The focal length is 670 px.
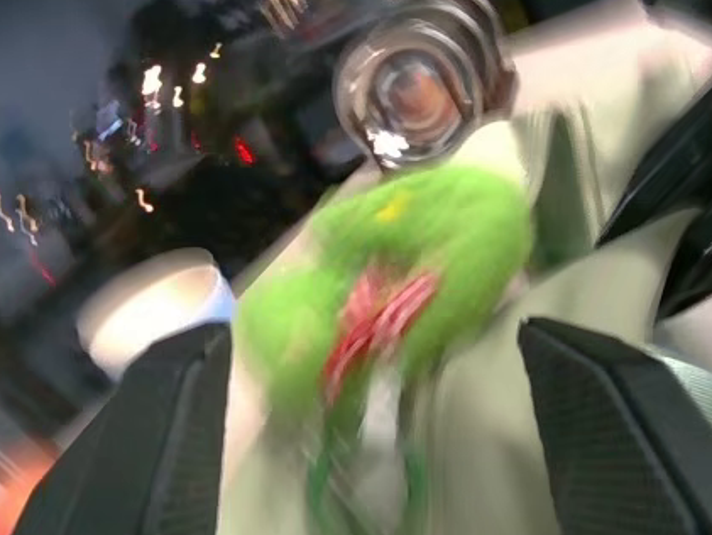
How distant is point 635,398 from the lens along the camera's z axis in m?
0.07

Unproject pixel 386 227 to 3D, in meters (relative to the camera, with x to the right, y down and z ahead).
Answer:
(0.009, -0.011, 0.194)

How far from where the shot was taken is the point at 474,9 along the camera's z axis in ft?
2.31

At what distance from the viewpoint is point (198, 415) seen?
0.245ft

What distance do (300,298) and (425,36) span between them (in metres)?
0.52

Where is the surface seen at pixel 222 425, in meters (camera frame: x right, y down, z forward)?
(-0.018, 0.022, 0.089)

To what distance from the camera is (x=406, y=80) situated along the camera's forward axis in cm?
70.7

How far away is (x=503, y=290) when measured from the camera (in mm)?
179

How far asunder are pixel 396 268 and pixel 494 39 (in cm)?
60.8

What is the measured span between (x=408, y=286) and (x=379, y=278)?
10 mm

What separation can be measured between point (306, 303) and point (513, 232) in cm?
6.1

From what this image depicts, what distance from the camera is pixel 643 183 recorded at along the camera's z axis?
188mm

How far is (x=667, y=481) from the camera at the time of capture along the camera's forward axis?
6.4 cm

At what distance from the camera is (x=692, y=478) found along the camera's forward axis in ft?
0.21

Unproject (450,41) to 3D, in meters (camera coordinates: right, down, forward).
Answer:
(0.094, -0.225, 0.671)

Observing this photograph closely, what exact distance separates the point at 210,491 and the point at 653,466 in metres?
0.05

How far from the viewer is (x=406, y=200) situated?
19.7cm
